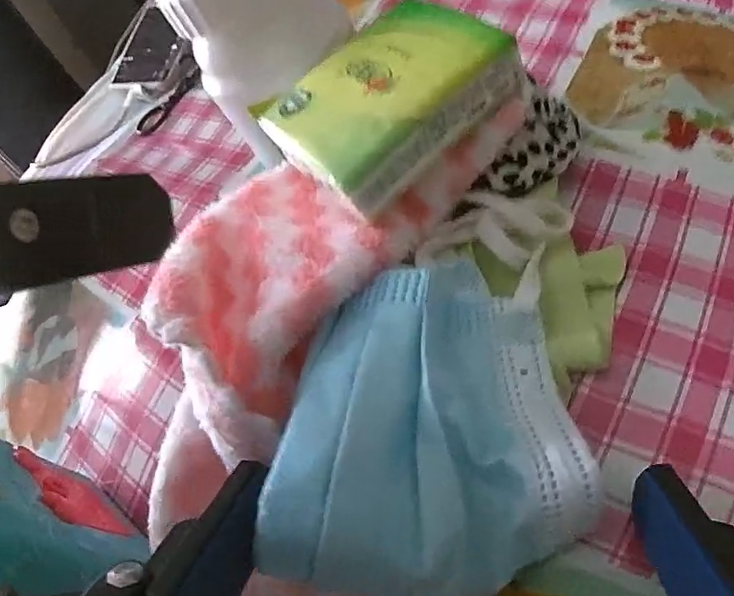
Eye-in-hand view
How far is the point at column 453, row 298 to the point at column 634, row 132?
[1] 3.0 cm
[2] 10.3 cm
[3] 18.9 cm
[4] 5.6 cm
-> [2] 10.3 cm
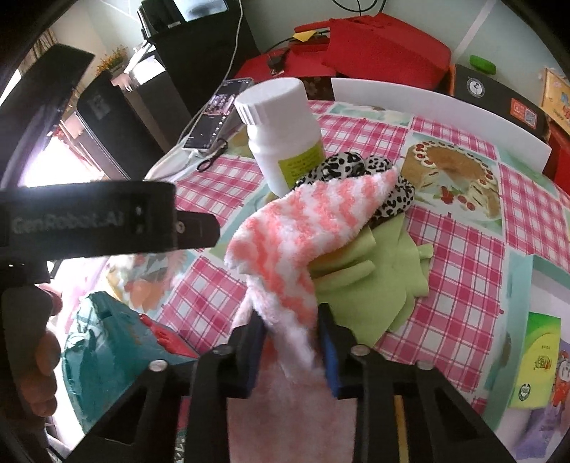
How far is the point at column 263, row 250 to the point at column 376, row 208?
[1] 7.8 cm
[2] 16.1 cm
[3] 11.2 cm
-> [1] 7.8 cm
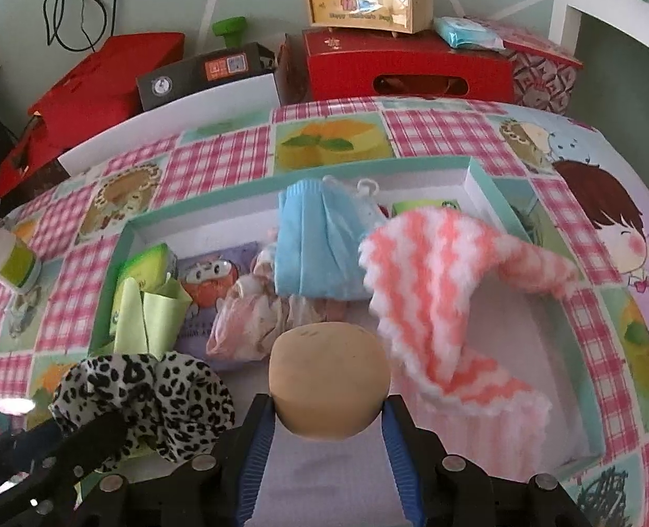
How far is the point at column 126, row 87 to the point at column 401, row 429?
[1] 29.2 cm
[2] 53.5 cm
-> [2] 53.5 cm
